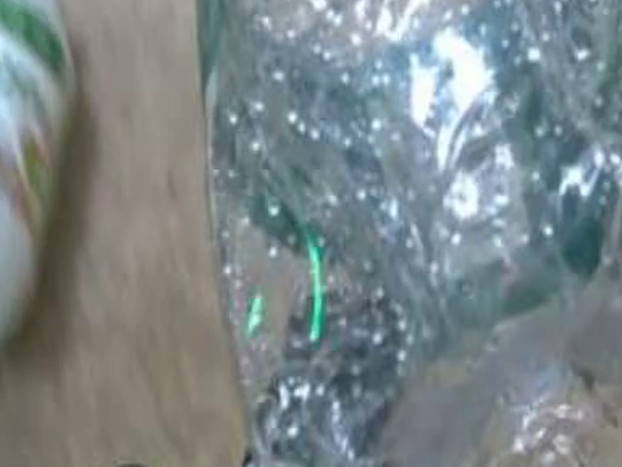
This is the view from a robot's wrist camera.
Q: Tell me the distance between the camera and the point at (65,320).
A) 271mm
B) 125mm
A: A
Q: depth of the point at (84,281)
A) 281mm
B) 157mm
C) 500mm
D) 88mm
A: A
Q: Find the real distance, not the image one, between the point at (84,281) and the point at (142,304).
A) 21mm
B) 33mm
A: A
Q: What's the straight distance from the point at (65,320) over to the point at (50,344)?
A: 9mm.
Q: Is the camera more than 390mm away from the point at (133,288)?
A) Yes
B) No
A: B
